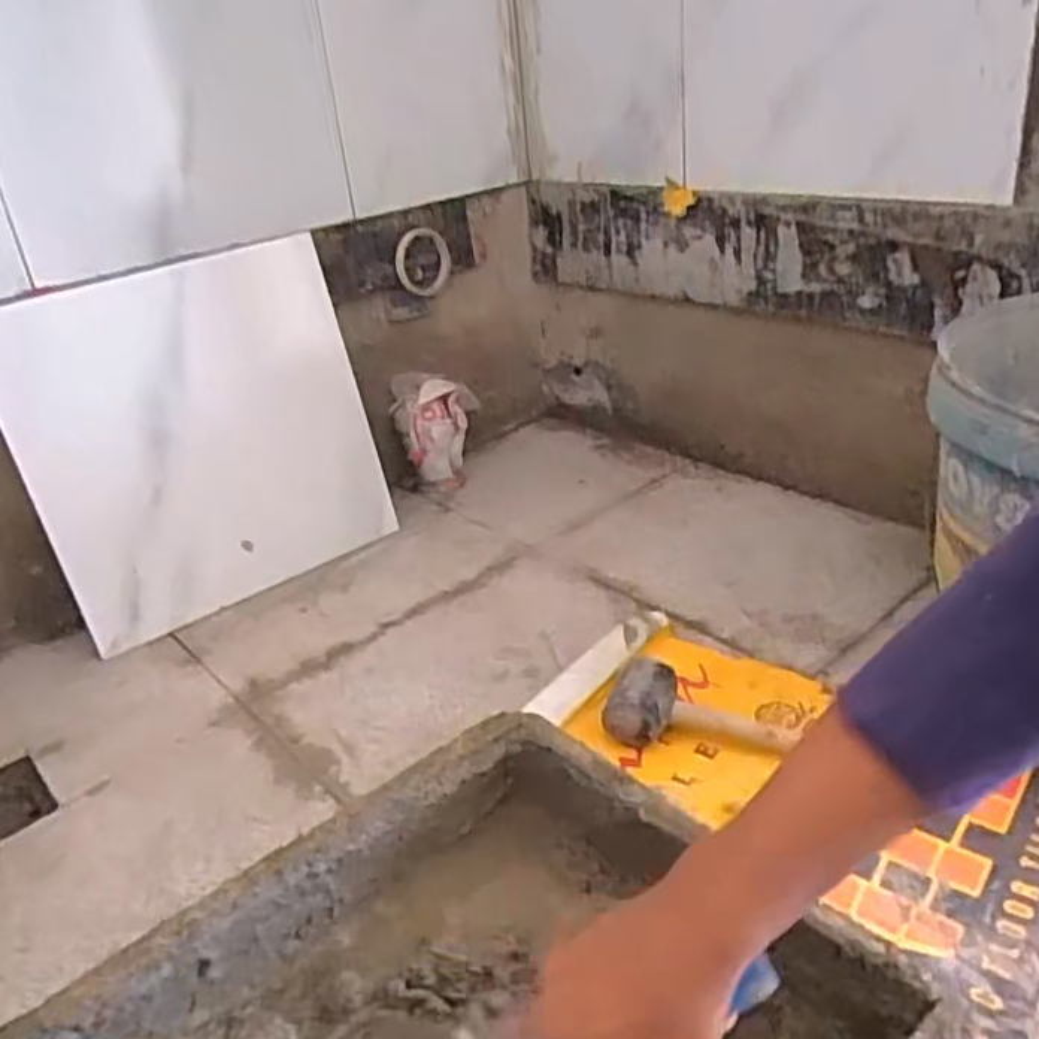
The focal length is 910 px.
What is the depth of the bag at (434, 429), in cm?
131.1
